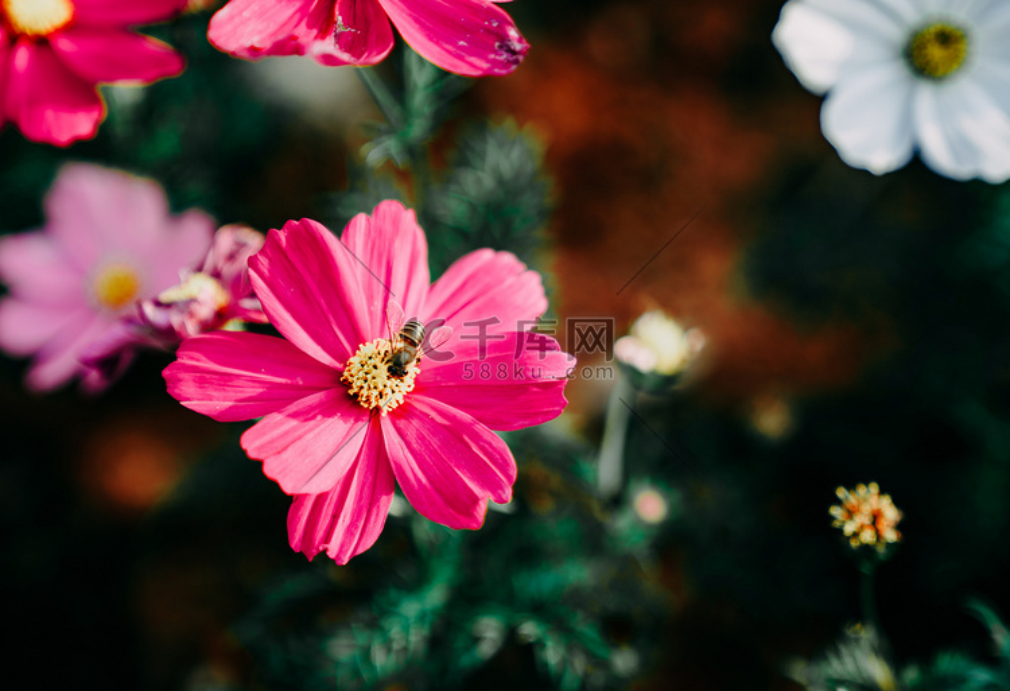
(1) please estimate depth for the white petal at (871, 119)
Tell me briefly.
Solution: Approximately 20.3 centimetres.
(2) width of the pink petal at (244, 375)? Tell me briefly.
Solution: 1.5 centimetres
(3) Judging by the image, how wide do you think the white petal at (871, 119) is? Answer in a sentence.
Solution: It's about 2.0 centimetres across.
